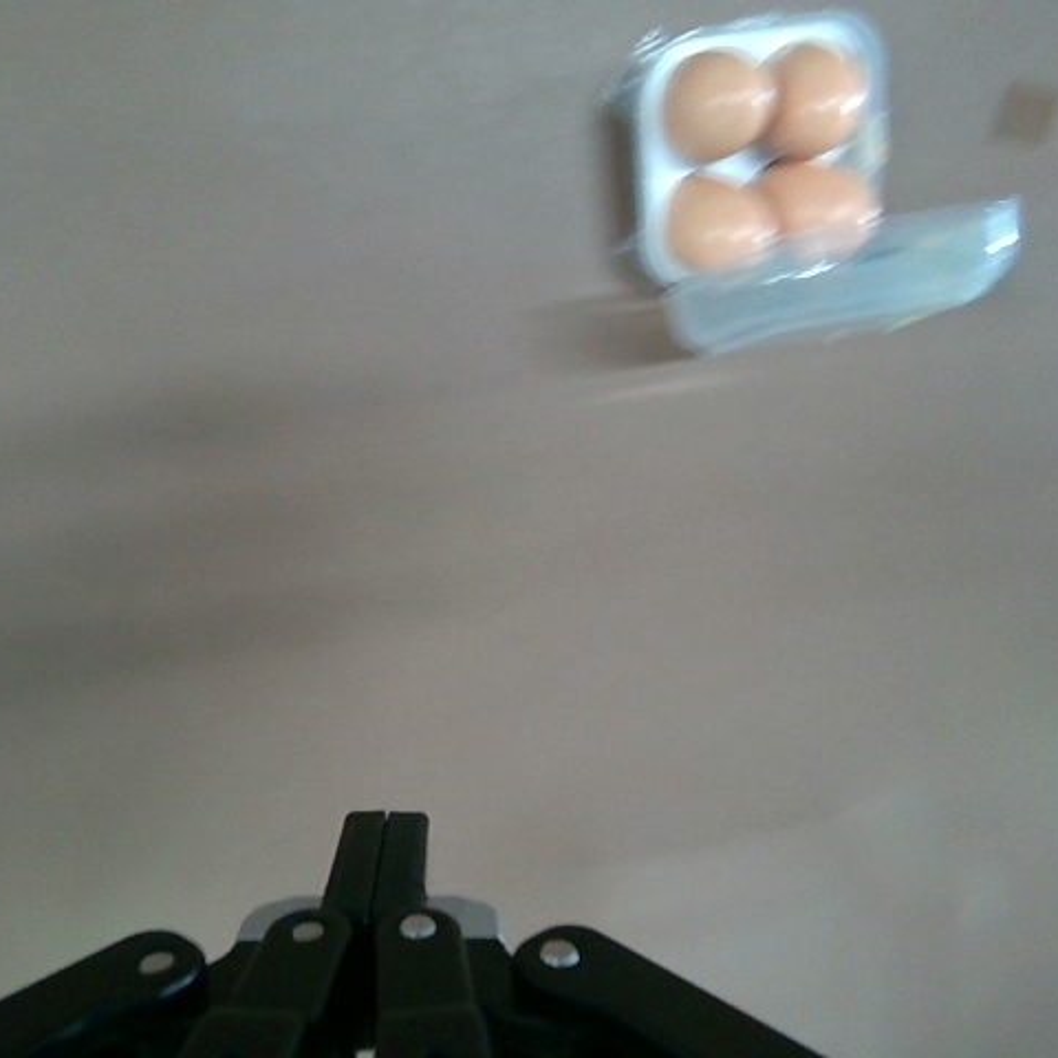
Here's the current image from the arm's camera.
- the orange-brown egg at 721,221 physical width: 0.04 m.
